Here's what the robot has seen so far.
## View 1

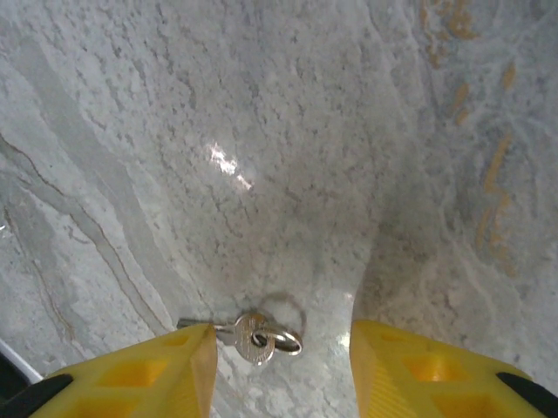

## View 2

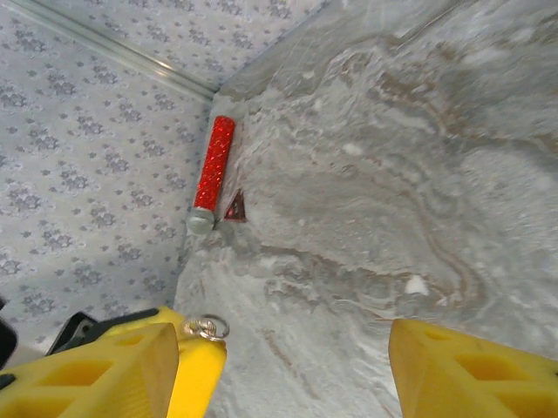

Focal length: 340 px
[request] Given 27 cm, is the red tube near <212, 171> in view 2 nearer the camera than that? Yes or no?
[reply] no
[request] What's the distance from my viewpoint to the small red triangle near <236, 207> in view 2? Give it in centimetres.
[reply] The camera is 57.5 cm from the small red triangle near <236, 207> in view 2.
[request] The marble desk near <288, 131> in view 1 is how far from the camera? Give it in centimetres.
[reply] 8.2 cm, roughly.
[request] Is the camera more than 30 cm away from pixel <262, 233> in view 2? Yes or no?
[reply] yes
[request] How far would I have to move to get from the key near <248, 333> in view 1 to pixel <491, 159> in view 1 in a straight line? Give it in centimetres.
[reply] Estimated: 8.1 cm.
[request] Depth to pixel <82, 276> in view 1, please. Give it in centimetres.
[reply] That's 11.6 cm.
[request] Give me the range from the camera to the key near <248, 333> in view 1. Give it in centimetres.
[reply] I'd say 10.5 cm.
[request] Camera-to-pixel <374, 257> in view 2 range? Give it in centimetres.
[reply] Maybe 34.9 cm.
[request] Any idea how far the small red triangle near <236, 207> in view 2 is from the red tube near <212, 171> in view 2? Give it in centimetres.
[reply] Looks like 10.4 cm.
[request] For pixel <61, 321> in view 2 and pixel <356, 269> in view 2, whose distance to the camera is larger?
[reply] Pixel <61, 321> in view 2 is farther.
